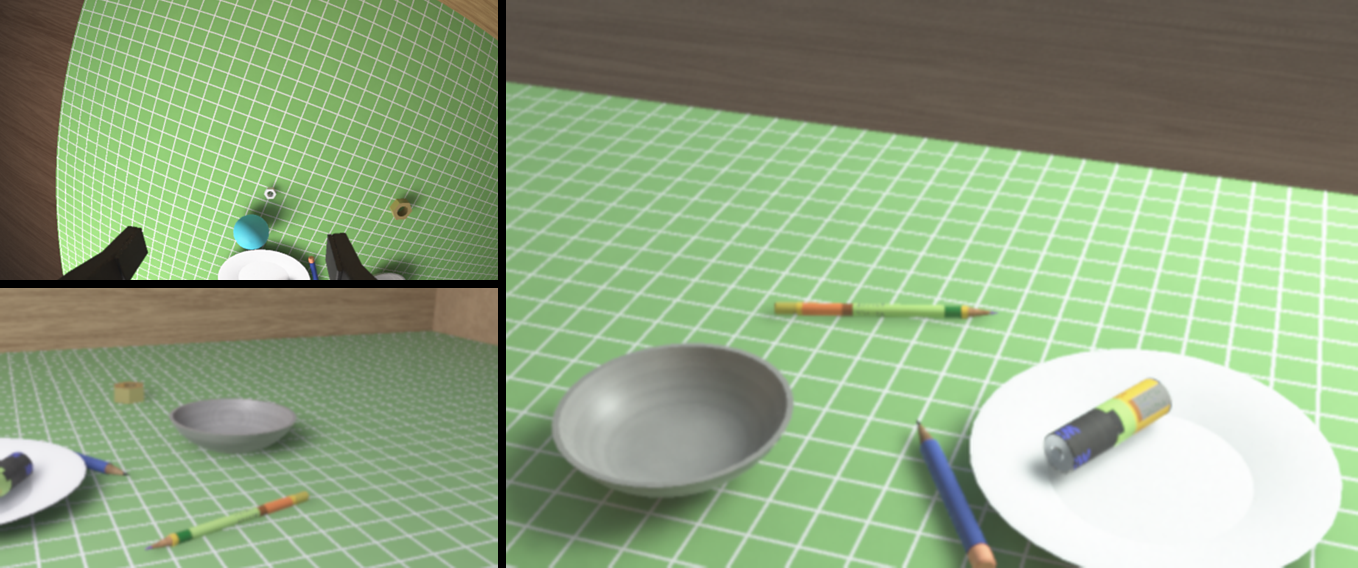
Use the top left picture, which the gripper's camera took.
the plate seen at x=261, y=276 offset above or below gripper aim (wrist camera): down by 11.5 inches
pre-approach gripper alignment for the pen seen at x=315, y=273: right by 3.5 inches / down by 10.9 inches
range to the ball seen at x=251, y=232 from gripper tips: 11.2 inches
